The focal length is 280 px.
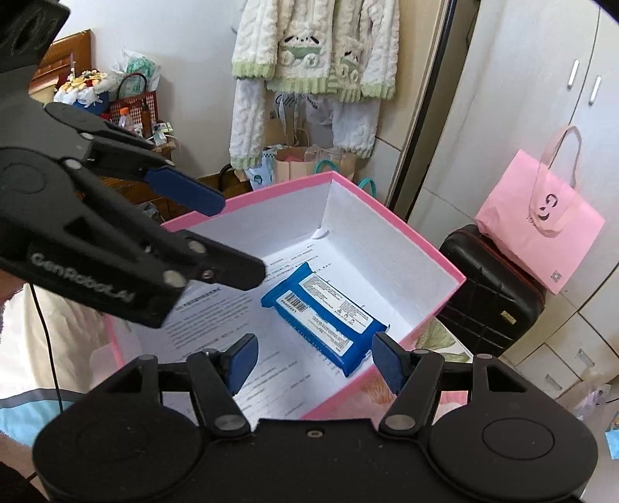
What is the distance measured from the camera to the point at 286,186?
1.015 feet

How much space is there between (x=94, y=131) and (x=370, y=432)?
181 millimetres

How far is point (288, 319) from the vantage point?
12.11 inches

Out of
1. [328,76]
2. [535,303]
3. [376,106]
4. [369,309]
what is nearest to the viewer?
[369,309]

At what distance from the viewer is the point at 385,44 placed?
70.1 cm

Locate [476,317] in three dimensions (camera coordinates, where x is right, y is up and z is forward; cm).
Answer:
(45.4, -11.7, 71.8)

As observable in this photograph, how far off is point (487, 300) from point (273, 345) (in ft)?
2.068

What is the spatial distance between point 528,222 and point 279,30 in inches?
33.19

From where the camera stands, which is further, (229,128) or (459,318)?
(229,128)

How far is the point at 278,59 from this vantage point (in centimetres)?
66.0

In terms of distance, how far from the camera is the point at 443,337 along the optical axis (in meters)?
0.341

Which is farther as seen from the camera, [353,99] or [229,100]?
[229,100]

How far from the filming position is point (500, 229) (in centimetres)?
64.0

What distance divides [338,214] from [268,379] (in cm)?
21.8

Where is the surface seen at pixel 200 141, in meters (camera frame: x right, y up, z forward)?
(-0.595, 0.700, 1.313)

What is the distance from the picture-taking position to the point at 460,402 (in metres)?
0.283

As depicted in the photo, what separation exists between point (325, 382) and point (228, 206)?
0.202 m

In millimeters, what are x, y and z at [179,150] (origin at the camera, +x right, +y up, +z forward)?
(-693, 647, 1276)

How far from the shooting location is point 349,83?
31.65 inches

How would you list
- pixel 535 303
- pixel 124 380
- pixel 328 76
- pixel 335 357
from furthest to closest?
pixel 328 76 → pixel 535 303 → pixel 335 357 → pixel 124 380

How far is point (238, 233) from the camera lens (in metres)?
0.310

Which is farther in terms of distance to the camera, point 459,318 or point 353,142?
point 353,142

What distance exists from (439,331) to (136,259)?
35.5cm
